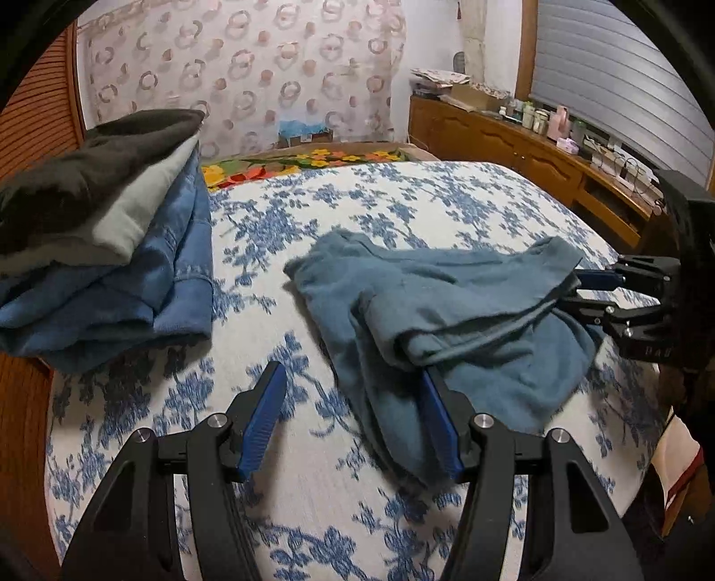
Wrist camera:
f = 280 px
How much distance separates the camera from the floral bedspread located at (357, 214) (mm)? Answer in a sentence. The distance between the lens and the floral bedspread located at (357, 214) is 258 mm.
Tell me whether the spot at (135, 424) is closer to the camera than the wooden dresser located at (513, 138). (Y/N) Y.
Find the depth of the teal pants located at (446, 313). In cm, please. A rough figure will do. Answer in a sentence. Seen from the camera, the teal pants located at (446, 313) lies at a depth of 12 cm.
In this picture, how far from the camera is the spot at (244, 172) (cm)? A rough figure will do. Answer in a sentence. The spot at (244, 172) sits 98 cm from the camera.
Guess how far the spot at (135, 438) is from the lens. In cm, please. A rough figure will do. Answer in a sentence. Relative to the camera, the spot at (135, 438) sits at a depth of 6 cm.
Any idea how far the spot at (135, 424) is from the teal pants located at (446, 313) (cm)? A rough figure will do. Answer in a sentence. The spot at (135, 424) and the teal pants located at (446, 313) sit about 18 cm from each other.
